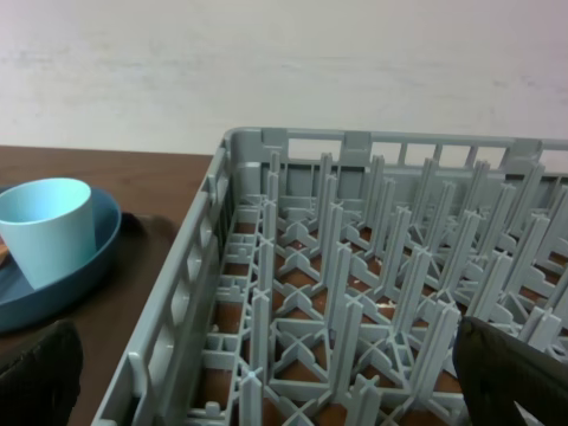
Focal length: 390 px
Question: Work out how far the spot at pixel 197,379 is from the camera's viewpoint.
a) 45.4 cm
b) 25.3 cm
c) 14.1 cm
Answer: b)

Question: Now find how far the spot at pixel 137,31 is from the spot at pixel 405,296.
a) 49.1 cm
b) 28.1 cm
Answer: a)

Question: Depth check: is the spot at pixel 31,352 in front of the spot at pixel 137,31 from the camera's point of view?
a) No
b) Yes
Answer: b)

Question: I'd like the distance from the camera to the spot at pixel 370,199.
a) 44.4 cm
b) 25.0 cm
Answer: a)

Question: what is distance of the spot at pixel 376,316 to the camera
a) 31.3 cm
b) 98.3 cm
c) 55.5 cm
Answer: a)

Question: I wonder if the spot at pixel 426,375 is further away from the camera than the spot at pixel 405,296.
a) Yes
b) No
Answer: b)

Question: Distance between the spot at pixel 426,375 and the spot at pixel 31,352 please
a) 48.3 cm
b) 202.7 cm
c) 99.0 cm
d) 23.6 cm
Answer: d)

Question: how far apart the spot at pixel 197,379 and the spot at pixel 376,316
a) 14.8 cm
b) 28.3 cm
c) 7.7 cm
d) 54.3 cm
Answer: a)

